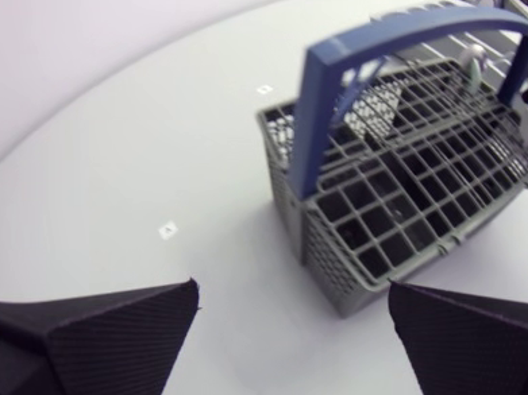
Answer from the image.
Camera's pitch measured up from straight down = 32 deg
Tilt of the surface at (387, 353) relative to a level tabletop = 0 deg
